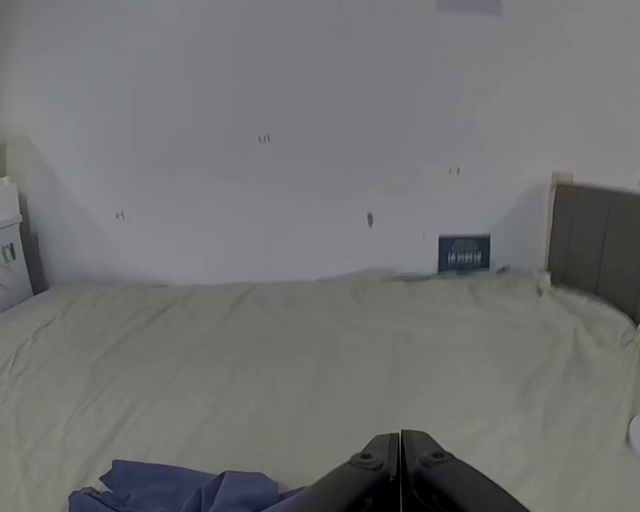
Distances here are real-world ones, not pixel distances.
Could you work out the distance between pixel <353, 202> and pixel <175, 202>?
Approx. 645 millimeters
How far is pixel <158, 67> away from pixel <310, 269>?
Approx. 948 millimeters
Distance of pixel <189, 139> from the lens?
Approx. 1155 millimeters
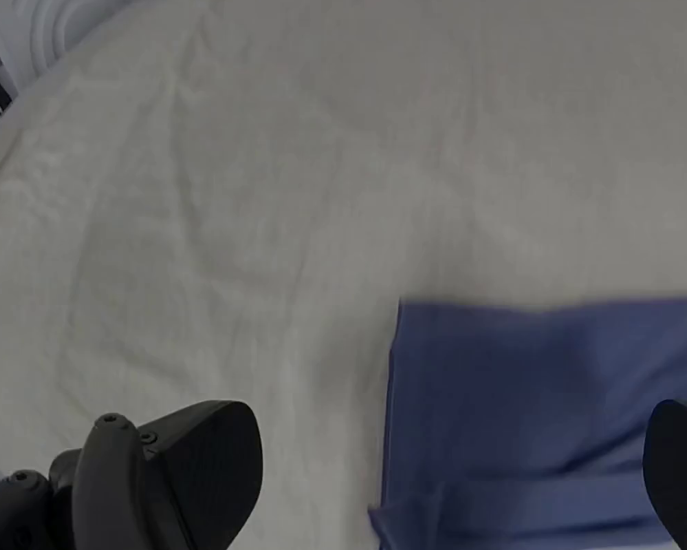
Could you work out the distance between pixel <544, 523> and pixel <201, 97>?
Approx. 502 millimeters
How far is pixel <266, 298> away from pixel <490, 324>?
Approx. 147 millimeters
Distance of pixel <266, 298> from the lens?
Approx. 267 millimeters
